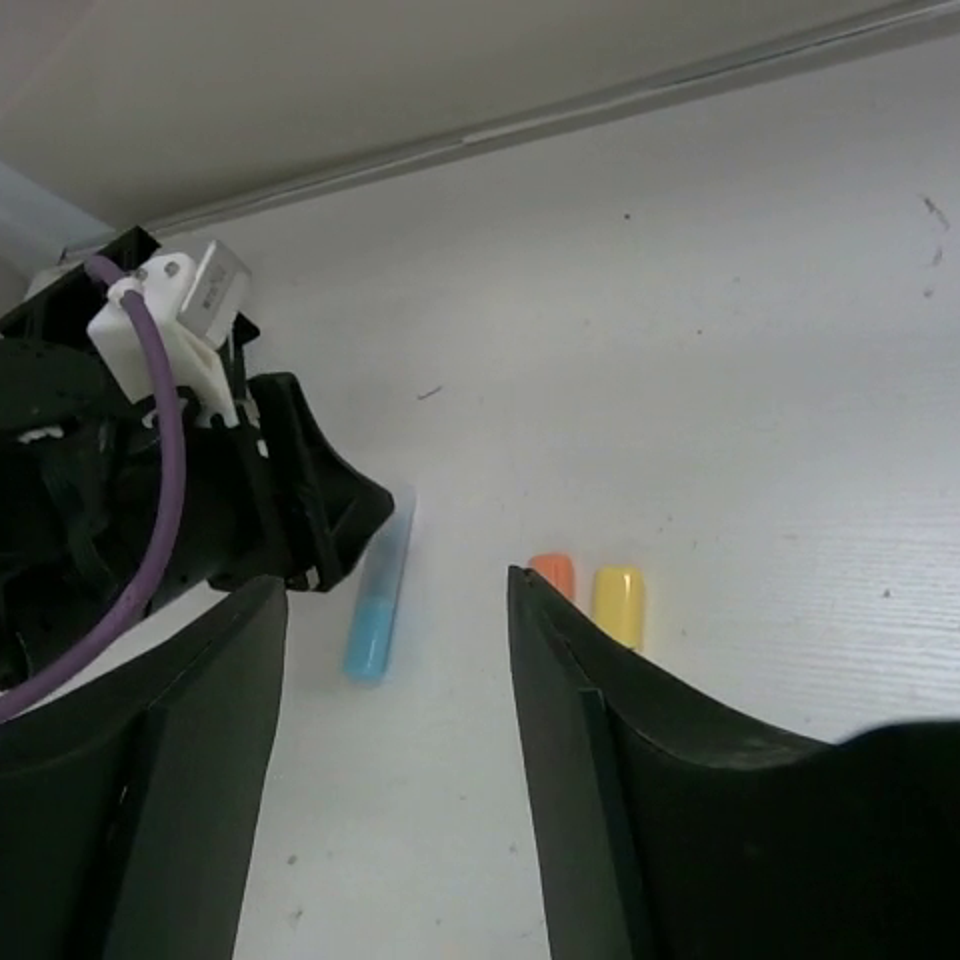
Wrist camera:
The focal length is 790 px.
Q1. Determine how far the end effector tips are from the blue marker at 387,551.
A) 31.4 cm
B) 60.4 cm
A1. A

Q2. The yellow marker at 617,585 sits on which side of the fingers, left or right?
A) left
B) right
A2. B

